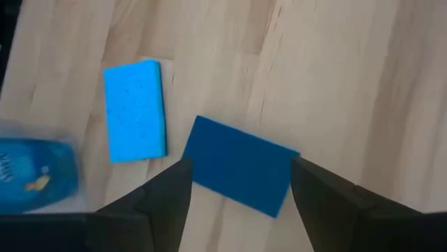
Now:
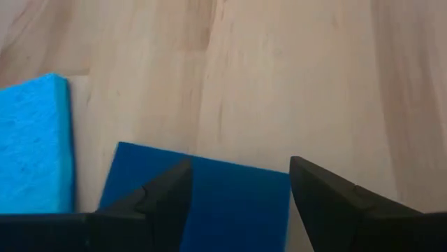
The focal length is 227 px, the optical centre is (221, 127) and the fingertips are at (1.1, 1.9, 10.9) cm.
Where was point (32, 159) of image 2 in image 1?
[141, 118]
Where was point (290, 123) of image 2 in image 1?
[306, 116]
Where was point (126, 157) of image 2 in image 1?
[200, 127]
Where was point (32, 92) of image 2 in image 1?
[139, 71]
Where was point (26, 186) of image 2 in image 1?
[139, 133]
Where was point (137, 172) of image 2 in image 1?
[208, 135]
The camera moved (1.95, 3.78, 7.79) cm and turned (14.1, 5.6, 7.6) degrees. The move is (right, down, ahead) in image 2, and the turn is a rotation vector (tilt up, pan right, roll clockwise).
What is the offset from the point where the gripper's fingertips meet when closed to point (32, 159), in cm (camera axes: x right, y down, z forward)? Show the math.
Same point in image 1: (141, 118)
Lens distortion: small
Without the rotation = (141, 118) rotated by (-14.1, -5.6, -7.6) degrees = (116, 188)
Parallax in x = 116 − 32 = 84 px
Pixels from centre = 116 − 221 = -105 px
Depth = (focal length × move right − pixels from centre × move ahead) ÷ parallax = (227 × 1.95 − (-105) × 7.79) ÷ 84 = (442.65 − (-817.95)) ÷ 84 = 1260.6 ÷ 84 = 15.0 cm
Right of the camera ≈ -12.7 cm
Down from the camera ≈ 2.2 cm
From the fingertips = (right, down, depth) − fingertips = (-12.7, 2.2, 15.0) − (1.1, 1.9, 10.9) = (-13.8, 0.3, 4.1) cm
Between the fingers? no
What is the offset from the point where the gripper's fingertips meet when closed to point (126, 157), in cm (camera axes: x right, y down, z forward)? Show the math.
Same point in image 1: (200, 127)
Lens distortion: small
Without the rotation = (200, 127) rotated by (-14.1, -5.6, -7.6) degrees = (180, 189)
Parallax in x = 180 − 126 = 54 px
Pixels from centre = 180 − 221 = -41 px
Depth = (focal length × move right − pixels from centre × move ahead) ÷ parallax = (227 × 1.95 − (-41) × 7.79) ÷ 54 = (442.65 − (-319.39)) ÷ 54 = 762.04 ÷ 54 = 14.1 cm
Right of the camera = (x − centre x) × depth ÷ focal length = (126 − 221) × 14.1 ÷ 227 = -5.9 cm
Down from the camera = (y − centre y) × depth ÷ focal length = (157 − 127) × 14.1 ÷ 227 = 1.9 cm
From the fingertips = (right, down, depth) − fingertips = (-5.9, 1.9, 14.1) − (1.1, 1.9, 10.9) = (-7.0, 0.0, 3.2) cm
Between the fingers? no
